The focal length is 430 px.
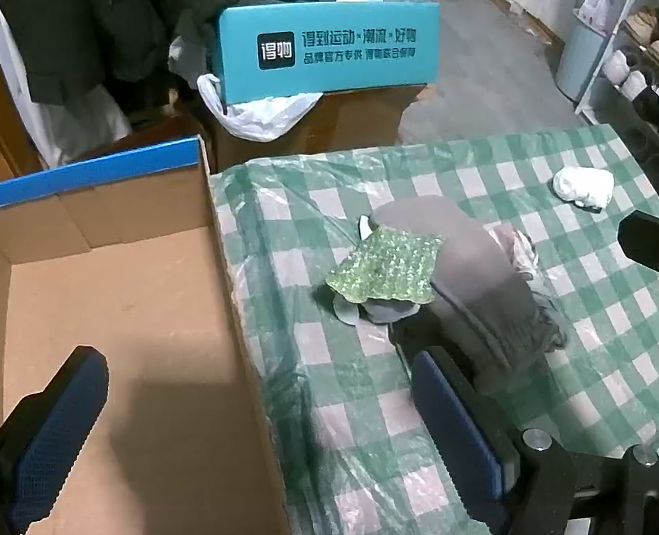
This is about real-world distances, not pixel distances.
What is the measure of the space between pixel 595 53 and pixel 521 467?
1.477m

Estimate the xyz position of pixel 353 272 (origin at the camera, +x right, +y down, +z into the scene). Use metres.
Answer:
(0.018, 0.003, 0.315)

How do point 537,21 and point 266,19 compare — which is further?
point 537,21

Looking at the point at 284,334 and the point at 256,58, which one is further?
the point at 256,58

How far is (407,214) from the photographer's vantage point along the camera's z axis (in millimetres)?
407

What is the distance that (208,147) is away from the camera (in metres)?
0.746

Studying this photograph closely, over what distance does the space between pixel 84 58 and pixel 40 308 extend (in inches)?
14.45

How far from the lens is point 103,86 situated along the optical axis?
724 mm

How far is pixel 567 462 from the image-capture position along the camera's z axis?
0.224ft

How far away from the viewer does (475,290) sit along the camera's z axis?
0.347 meters

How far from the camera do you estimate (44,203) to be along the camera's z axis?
28.9cm

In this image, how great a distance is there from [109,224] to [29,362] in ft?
0.480

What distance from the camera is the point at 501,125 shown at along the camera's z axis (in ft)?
3.673

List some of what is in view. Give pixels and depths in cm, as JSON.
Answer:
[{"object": "empty box", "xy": [121, 320], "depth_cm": 33.1}]

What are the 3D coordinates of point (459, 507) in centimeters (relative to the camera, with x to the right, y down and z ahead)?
(10.9, 18.8, 28.8)

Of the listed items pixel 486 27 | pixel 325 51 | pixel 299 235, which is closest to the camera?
pixel 299 235

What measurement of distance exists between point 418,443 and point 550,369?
0.517 feet

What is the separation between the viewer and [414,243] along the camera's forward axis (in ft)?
1.155
